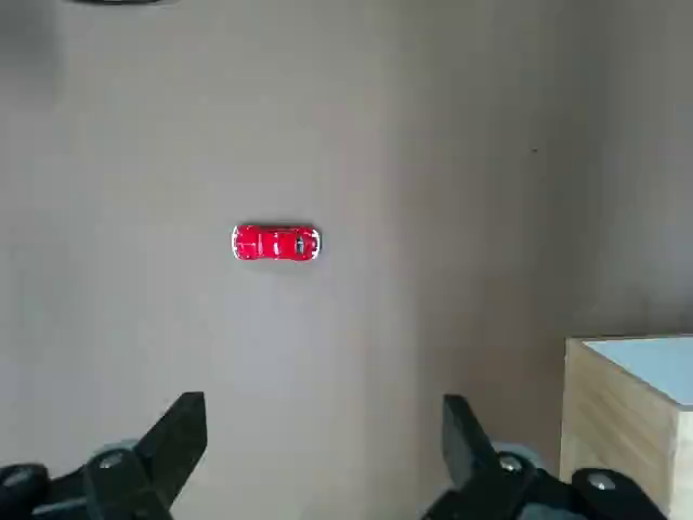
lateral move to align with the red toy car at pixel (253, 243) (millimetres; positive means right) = -123
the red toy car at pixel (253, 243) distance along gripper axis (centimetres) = 40.4
